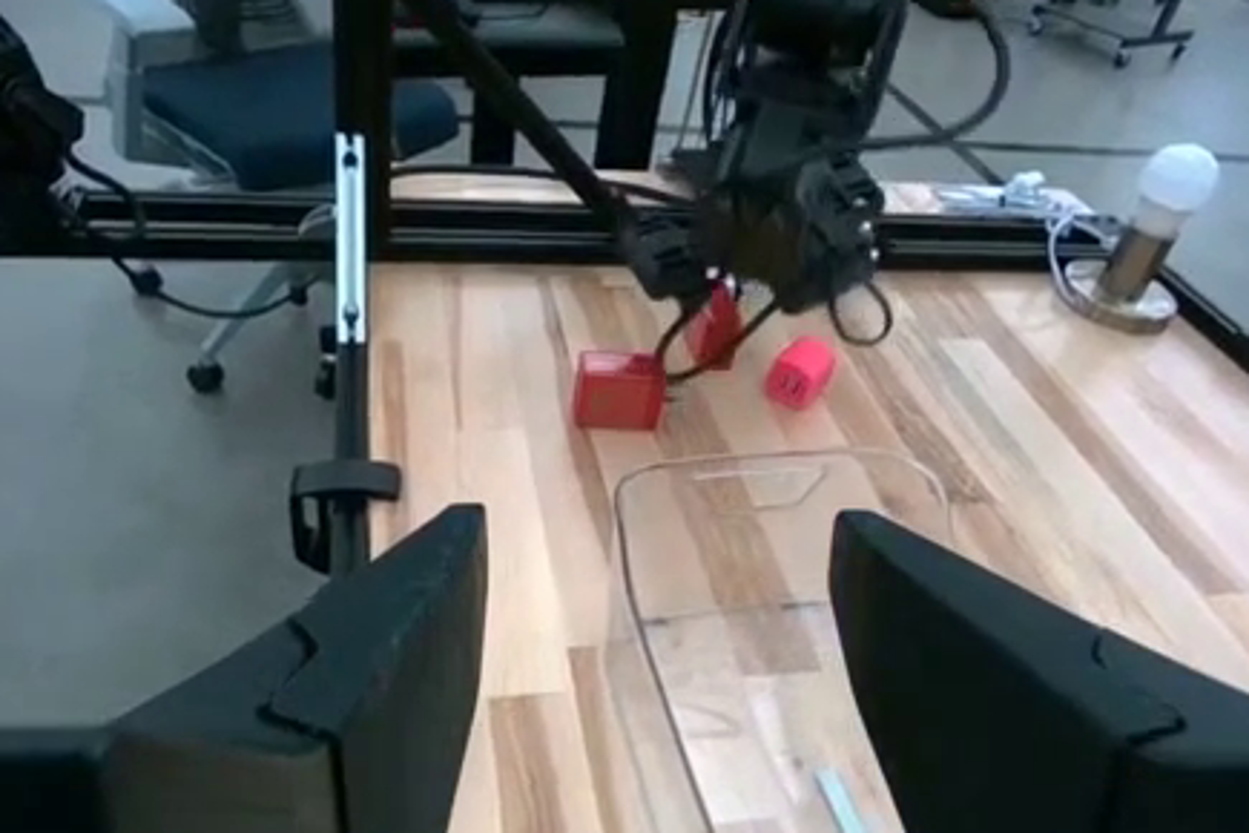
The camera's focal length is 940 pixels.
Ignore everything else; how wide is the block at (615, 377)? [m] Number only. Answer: 0.058
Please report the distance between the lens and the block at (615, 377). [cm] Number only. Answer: 60.5
